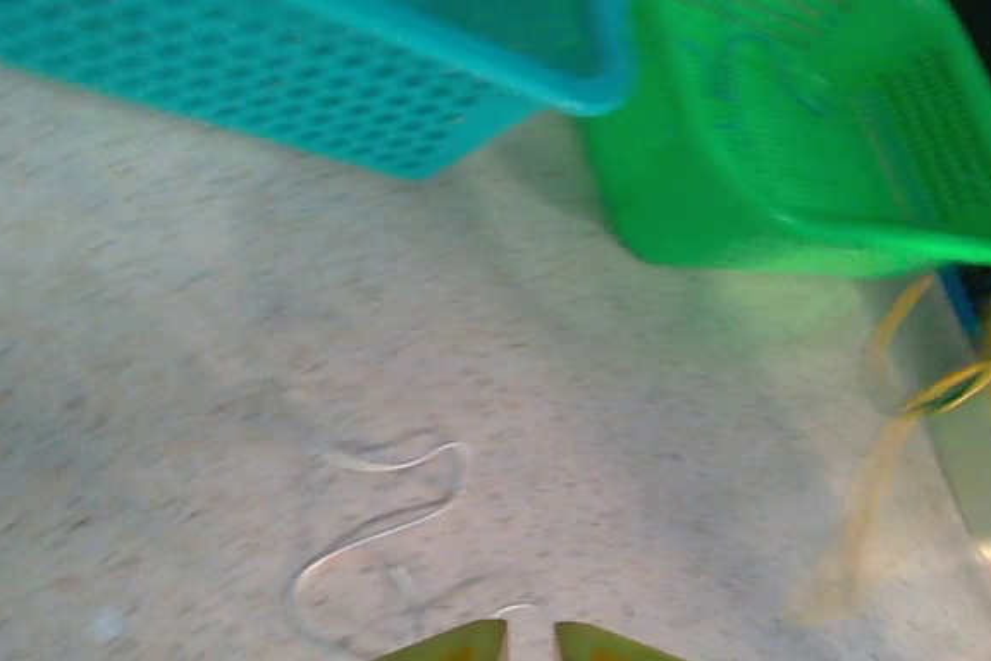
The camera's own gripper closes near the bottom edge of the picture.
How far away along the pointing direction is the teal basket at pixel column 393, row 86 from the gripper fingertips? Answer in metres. 0.192
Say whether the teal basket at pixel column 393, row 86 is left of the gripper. Yep.
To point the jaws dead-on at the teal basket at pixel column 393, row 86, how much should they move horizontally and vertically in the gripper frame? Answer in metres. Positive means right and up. [-0.050, 0.068]
